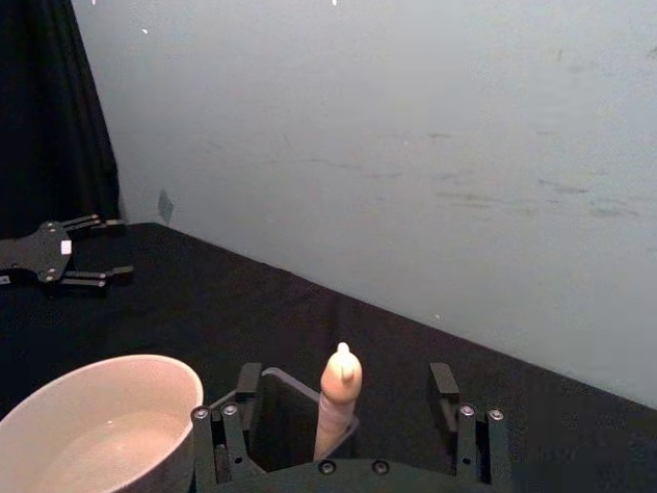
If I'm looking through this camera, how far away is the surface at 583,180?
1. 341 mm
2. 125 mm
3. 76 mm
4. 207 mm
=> 1.
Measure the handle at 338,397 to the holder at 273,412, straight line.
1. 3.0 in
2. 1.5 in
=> 1.
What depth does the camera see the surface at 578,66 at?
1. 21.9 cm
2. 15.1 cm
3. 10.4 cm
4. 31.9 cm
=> 4.
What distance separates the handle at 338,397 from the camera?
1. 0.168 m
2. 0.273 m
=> 1.
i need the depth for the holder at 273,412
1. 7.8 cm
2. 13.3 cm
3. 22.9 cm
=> 3.
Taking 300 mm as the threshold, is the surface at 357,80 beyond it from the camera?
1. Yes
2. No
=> 1.
